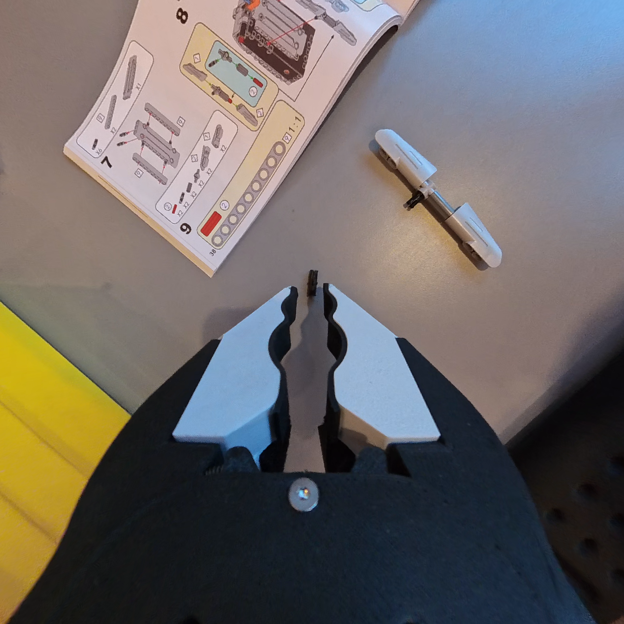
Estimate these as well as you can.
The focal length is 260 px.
**Tell me the distance between the camera and the open instruction booklet at pixel 202,135. Give it in centimetres. Just the number.**
15.9

**What is the distance between the grey axle at pixel 437,199 and the open instruction booklet at pixel 202,135, measured point to point in centimetres? Just the number.**
14.4

**Say how far the small black pin at pixel 312,283 is from the grey table at pixel 489,84. Give it in centimetres. Just the number.**
14.8

